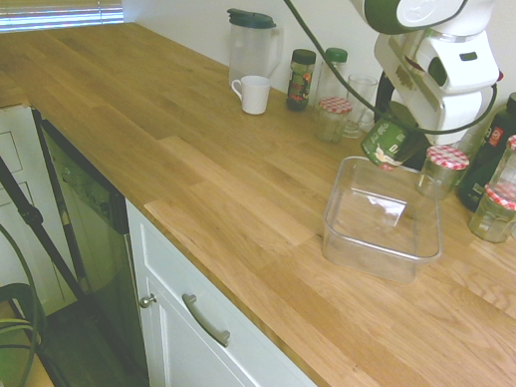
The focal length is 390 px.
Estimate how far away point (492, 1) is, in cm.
40.0
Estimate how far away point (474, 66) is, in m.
0.429
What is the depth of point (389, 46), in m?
0.550
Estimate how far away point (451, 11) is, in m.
0.375
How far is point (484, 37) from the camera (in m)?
0.442
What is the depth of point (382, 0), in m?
0.360
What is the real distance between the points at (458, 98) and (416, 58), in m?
0.069
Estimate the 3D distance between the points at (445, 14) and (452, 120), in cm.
12.7
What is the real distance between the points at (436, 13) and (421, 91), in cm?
13.9
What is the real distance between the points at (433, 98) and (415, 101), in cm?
3.4
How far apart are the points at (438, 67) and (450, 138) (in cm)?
9.1
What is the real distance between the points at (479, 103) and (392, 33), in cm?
14.4
